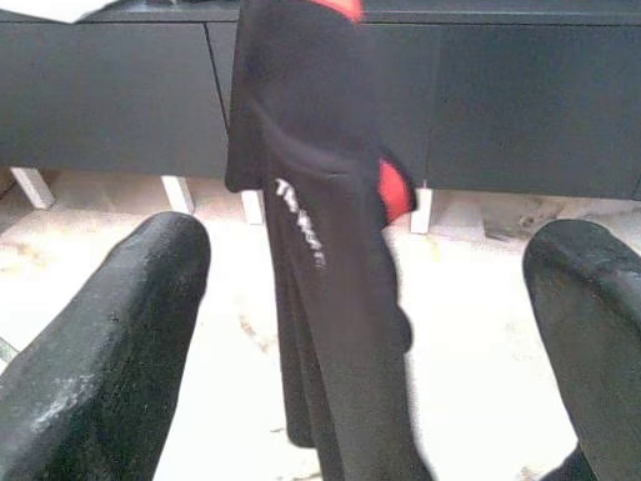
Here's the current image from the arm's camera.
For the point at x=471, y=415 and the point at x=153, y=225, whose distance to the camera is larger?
The point at x=471, y=415

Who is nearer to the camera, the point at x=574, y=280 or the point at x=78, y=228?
The point at x=574, y=280

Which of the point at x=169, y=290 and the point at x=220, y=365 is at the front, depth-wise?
The point at x=169, y=290

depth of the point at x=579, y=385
0.084 m

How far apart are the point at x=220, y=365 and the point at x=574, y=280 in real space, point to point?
0.907 m

